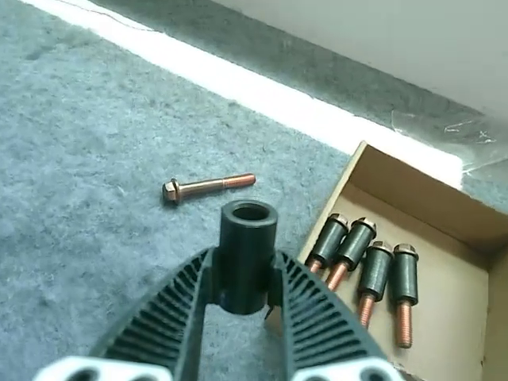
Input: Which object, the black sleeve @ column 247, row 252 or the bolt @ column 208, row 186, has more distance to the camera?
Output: Farther: the bolt
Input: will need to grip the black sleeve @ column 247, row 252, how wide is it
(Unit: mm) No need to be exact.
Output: Around 18 millimeters, I'd say.
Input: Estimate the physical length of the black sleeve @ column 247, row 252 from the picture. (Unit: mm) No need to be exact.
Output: 41 millimeters end to end.
